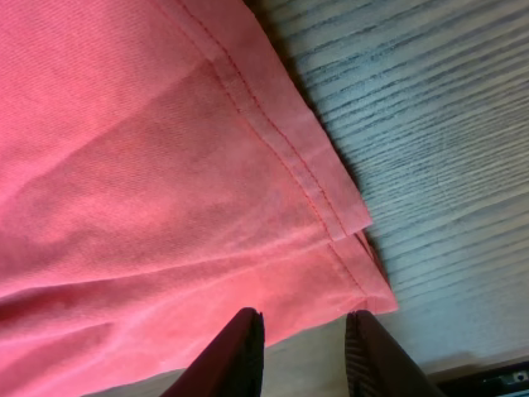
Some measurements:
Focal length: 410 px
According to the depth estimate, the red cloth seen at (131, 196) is 0.15 m from the camera.
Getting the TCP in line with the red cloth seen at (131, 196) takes 0.06 m to the left and 0.00 m up.
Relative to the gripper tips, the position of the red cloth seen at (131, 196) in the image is higher.
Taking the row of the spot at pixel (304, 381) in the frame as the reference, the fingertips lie above it.
